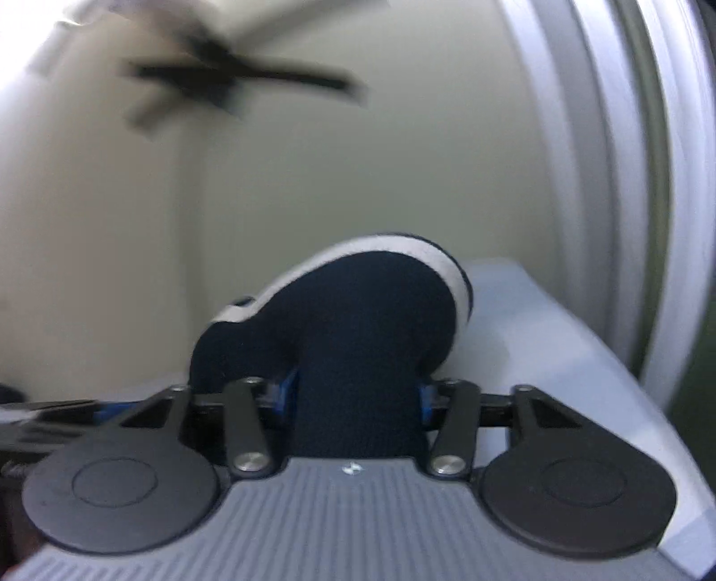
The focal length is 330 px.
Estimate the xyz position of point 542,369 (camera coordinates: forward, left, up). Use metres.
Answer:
(0.164, -0.113, -0.046)

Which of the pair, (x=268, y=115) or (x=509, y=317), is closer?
(x=509, y=317)

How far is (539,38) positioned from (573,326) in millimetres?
242

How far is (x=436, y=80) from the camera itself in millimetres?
239

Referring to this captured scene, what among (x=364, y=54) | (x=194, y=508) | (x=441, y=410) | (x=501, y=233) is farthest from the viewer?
(x=501, y=233)

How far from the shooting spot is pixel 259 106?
334mm

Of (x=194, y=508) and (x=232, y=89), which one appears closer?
(x=194, y=508)

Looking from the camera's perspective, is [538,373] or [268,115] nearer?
[538,373]

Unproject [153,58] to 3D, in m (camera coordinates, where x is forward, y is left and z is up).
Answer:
(0.210, 0.185, 0.220)

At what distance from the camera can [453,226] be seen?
308mm

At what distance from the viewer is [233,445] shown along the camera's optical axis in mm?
61

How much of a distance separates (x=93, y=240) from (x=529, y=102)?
57.2 centimetres

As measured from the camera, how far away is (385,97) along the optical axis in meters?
0.25

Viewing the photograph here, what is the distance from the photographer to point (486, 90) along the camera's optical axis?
243 mm

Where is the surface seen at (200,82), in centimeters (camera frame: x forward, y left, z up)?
(22.4, 13.1, 18.3)

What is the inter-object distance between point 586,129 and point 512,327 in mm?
198

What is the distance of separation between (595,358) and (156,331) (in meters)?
0.53

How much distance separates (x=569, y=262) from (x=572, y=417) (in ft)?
0.99

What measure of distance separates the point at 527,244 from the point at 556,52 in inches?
8.13

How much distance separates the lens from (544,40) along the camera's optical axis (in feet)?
0.59

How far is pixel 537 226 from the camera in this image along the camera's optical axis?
0.31 metres

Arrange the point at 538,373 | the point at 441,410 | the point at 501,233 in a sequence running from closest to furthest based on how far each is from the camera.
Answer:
the point at 441,410 → the point at 538,373 → the point at 501,233

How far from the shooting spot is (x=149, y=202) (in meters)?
0.37
